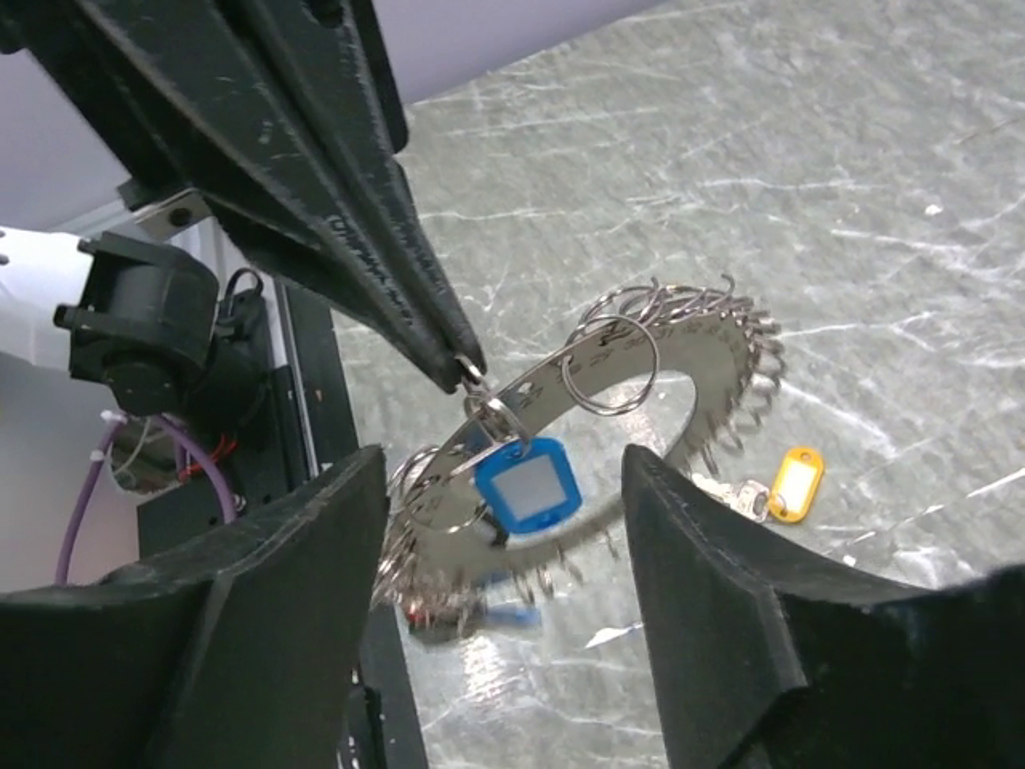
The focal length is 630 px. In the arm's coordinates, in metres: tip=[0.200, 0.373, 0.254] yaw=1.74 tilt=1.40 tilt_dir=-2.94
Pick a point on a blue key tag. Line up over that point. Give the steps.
Blue key tag: at (510, 492)
Spot straight below the gripper: (508, 470)
Error right in the image ≈ -0.001 m
Error up in the image ≈ -0.003 m
Image right, in the arm's axes = (cos(yaw), sin(yaw)) = (cos(1.74), sin(1.74)) = (-0.168, 0.986)
Image up, in the arm's axes = (-sin(yaw), cos(yaw)) = (-0.986, -0.168)
Move = error right · image right + error up · image up = -0.001 · (-0.168, 0.986) + (-0.003) · (-0.986, -0.168) = (0.003, 0.000) m
Goal = tip + move = (0.200, 0.373) + (0.003, 0.000) = (0.203, 0.373) m
Length of the move = √(0.003² + 0.000²) = 0.003 m
Lined up before moving (within 0.02 m)? 0.003 < 0.02, so yes
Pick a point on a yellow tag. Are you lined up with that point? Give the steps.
Yellow tag: at (803, 468)
Spot straight below the gripper: (508, 470)
Error right in the image ≈ 0.121 m
Error up in the image ≈ 0.081 m
Image right, in the arm's axes = (cos(yaw), sin(yaw)) = (cos(1.74), sin(1.74)) = (-0.168, 0.986)
Image up, in the arm's axes = (-sin(yaw), cos(yaw)) = (-0.986, -0.168)
Move = error right · image right + error up · image up = 0.121 · (-0.168, 0.986) + 0.081 · (-0.986, -0.168) = (-0.100, 0.106) m
Goal = tip + move = (0.200, 0.373) + (-0.100, 0.106) = (0.100, 0.479) m
Length of the move = √((-0.100)² + 0.106²) = 0.146 m
Lined up (within 0.02 m)? 0.146 ≥ 0.02, so no
